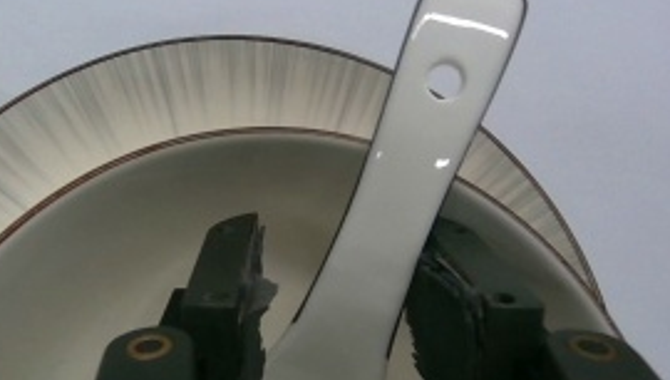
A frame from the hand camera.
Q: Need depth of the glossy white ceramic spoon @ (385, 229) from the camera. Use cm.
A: 9.2 centimeters
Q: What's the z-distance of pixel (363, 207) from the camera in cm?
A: 9.2 centimeters
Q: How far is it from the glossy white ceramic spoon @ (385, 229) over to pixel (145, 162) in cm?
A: 4.3 centimeters
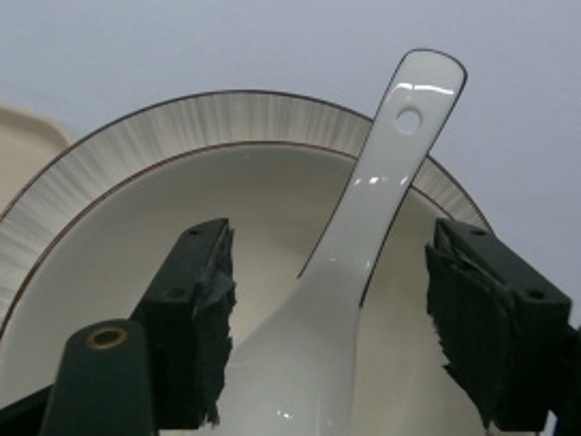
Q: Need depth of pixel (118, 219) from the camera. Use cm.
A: 11.9 centimeters
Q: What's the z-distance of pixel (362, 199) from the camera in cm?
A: 12.3 centimeters
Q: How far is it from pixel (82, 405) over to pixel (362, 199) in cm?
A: 8.6 centimeters
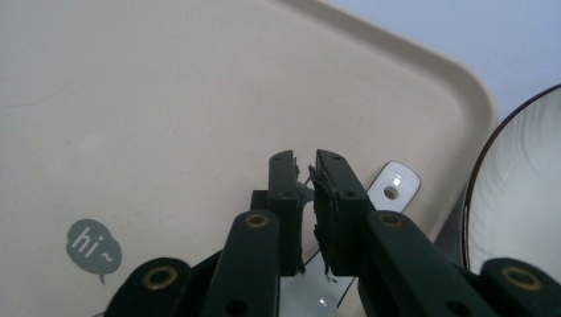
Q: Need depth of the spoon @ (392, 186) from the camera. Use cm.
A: 13.3 centimeters
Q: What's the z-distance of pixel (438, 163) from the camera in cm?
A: 13.7 centimeters
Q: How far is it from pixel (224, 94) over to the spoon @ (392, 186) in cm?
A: 10.2 centimeters
